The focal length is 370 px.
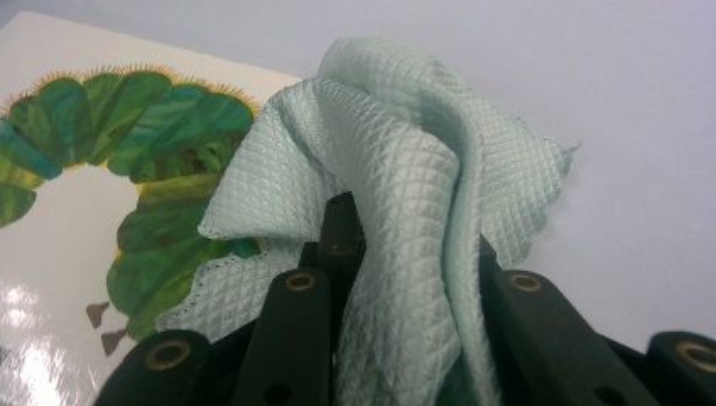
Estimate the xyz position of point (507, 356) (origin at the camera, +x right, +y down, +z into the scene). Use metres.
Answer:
(0.025, 0.026, 0.062)

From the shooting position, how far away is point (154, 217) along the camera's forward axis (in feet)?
0.383

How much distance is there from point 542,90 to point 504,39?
0.107 feet

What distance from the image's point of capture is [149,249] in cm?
11.2

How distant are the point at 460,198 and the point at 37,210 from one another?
13.0cm

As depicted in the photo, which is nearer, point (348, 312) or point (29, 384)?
point (348, 312)

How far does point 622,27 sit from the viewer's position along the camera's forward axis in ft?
0.561

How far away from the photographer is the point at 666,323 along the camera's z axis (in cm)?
11.4

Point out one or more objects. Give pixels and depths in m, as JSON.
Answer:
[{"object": "cloth", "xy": [397, 170], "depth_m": 0.076}]

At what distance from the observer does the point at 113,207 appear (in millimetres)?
118

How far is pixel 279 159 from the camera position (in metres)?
0.097

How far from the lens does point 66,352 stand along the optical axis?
0.100 metres

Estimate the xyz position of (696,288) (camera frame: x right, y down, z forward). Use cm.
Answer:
(11.0, 2.8, 11.8)

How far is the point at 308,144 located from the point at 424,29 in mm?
108

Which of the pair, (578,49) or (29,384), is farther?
(578,49)

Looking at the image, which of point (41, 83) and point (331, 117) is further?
point (41, 83)

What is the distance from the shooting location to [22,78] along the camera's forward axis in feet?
0.458

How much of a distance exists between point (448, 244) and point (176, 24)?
0.567 feet
